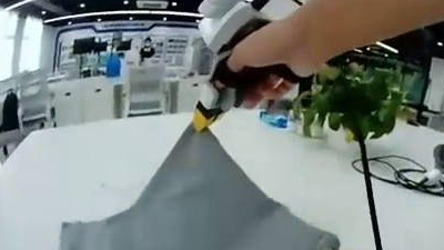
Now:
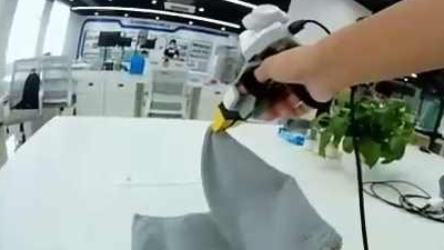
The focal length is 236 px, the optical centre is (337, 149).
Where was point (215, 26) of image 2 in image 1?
[190, 19]
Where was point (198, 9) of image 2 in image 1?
[171, 4]
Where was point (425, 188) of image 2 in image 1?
[420, 161]
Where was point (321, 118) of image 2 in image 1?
[303, 96]
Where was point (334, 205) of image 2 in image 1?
[327, 187]
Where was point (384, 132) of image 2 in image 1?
[372, 104]
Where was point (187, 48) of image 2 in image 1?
[163, 44]
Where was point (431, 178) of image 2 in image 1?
[423, 150]
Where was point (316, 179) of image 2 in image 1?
[304, 161]
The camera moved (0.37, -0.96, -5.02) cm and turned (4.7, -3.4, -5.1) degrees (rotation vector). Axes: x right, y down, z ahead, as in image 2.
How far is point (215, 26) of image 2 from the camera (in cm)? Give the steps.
Same point in image 1: (190, 19)
Lens distortion: too large to triangulate
Estimated depth: about 484.8 cm
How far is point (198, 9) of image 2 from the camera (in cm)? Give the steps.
Same point in image 1: (171, 4)
Lens distortion: too large to triangulate
Estimated depth: about 439.4 cm
